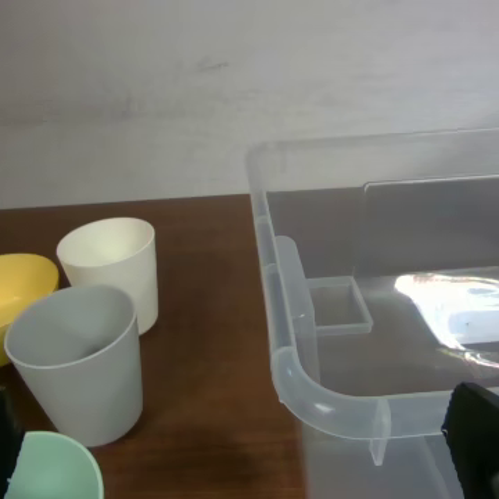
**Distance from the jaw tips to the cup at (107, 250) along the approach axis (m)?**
Around 0.268 meters forward.

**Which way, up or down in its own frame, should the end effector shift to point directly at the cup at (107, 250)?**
Go down.

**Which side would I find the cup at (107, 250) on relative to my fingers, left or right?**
From what I can see, left.

